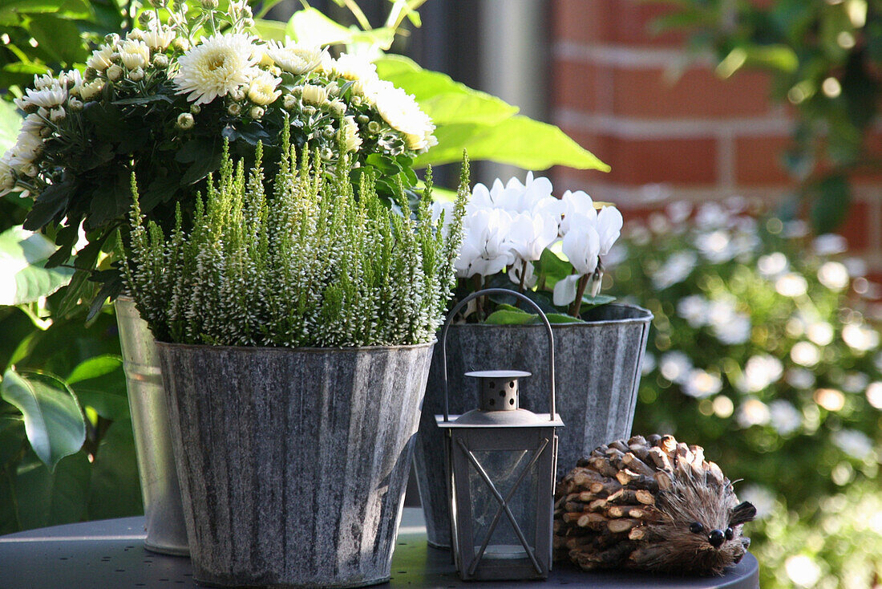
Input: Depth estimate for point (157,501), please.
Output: 103.9 centimeters
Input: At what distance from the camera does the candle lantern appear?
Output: 94.9 centimeters
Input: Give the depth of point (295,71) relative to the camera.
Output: 96.0 centimeters
